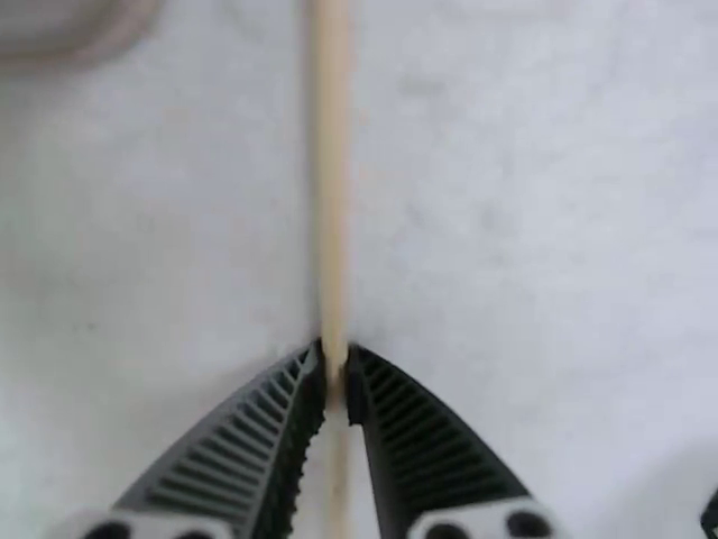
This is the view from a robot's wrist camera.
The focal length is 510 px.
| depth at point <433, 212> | 5.3 inches |
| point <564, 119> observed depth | 5.0 inches |
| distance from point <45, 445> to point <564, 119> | 6.9 inches |
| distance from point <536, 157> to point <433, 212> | 1.2 inches |
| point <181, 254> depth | 5.2 inches |
